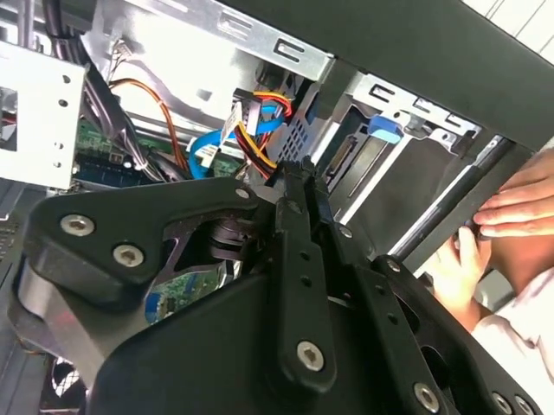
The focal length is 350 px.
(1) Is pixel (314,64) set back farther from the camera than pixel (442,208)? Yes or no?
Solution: No.
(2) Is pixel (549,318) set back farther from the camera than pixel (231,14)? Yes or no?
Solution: Yes.
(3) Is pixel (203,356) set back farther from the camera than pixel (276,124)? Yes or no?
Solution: No.
